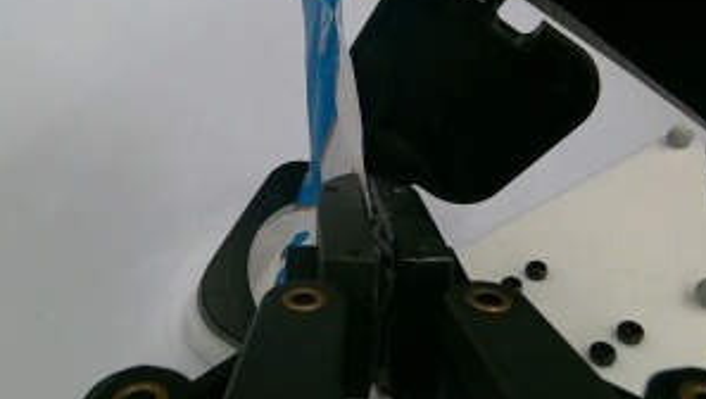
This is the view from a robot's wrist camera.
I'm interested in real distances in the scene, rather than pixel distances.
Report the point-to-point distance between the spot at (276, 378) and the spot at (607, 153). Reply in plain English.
I get 0.389 m.
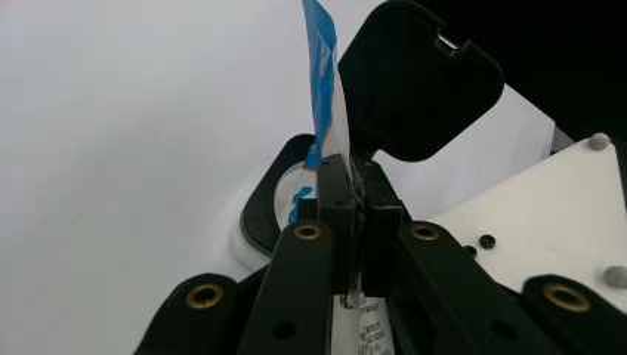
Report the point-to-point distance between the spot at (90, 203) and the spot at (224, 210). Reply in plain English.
I get 0.086 m.
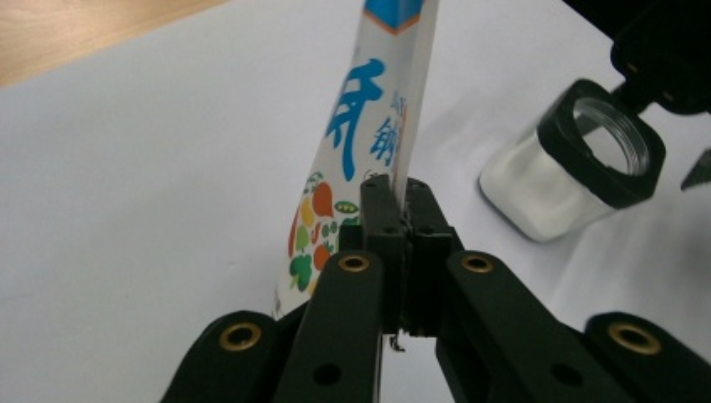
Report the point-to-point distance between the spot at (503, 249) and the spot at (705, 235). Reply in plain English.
I get 0.235 m.
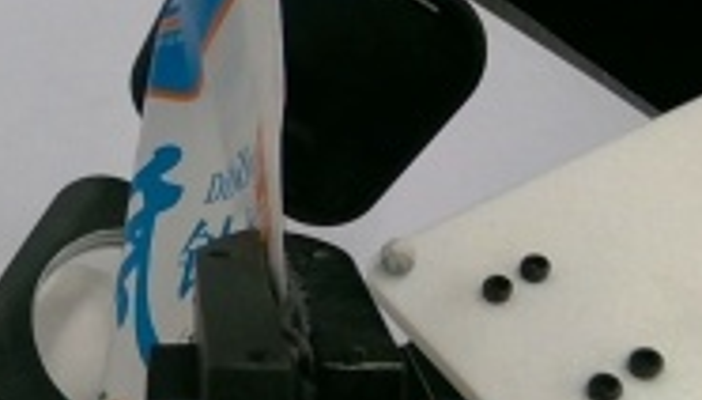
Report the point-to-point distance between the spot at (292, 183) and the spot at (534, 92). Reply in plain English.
I get 0.281 m.
